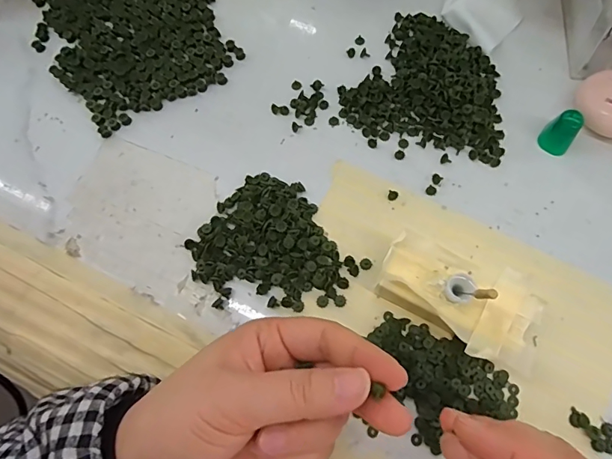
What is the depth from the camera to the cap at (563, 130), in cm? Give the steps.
Edges: (576, 109), (547, 153)
Physical span across the line of sight ≈ 3.4 cm
Span in pixels = √((576 - 547)² + (153 - 109)²) = 53 px
Focal length ≈ 440 px
Distance from the camera = focal length · physical span / span in pixels = 440 · 3.4 / 53 = 28.2 cm
